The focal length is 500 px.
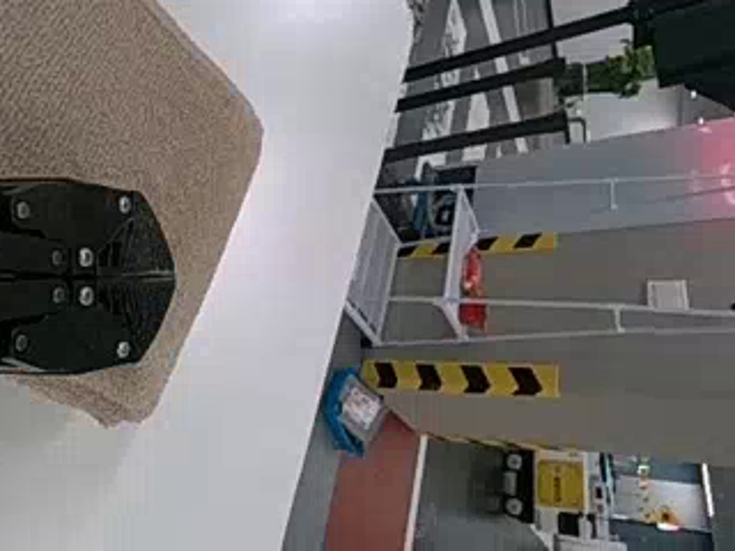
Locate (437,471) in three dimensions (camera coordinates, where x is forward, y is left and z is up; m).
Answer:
(3.255, -0.449, -1.272)

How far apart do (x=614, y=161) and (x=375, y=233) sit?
43.45 inches

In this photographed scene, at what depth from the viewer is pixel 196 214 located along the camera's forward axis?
231 millimetres

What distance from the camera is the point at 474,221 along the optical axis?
7.159 feet

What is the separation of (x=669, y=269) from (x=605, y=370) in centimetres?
46.7

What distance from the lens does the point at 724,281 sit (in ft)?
5.852

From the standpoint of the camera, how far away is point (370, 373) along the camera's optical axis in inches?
85.54

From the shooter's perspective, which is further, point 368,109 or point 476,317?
point 476,317

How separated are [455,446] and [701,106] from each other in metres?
6.502

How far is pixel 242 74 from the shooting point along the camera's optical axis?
317 mm

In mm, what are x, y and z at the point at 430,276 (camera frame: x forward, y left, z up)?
(2300, -284, -5)

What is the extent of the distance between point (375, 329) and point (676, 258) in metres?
1.183

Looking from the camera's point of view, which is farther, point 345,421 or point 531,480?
point 531,480

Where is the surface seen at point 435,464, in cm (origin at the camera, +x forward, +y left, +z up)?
(323.6, -43.1, -122.0)

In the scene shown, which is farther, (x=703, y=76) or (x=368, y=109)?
(x=703, y=76)

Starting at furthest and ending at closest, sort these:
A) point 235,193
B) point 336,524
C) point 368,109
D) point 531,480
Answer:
1. point 531,480
2. point 336,524
3. point 368,109
4. point 235,193

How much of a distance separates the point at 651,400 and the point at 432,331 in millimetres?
799

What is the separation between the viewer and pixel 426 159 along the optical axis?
278.5 cm

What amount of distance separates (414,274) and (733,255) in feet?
3.929

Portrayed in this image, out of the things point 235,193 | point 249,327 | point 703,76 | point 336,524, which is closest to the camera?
point 235,193

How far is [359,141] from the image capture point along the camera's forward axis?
1.503ft

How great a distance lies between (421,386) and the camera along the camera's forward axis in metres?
2.073

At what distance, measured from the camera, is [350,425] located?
6.183 feet
